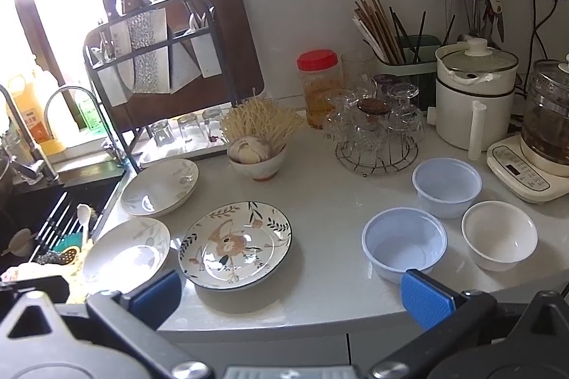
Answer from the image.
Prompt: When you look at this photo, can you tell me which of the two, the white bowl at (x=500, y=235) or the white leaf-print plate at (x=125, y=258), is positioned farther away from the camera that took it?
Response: The white leaf-print plate

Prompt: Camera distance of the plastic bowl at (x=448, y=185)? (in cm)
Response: 53.9 centimeters

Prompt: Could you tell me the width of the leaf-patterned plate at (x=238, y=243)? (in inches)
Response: 7.2 inches

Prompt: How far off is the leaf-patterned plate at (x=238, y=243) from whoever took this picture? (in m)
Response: 0.540 meters

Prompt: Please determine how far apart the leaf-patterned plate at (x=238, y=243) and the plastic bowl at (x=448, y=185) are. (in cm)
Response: 36.5 centimeters

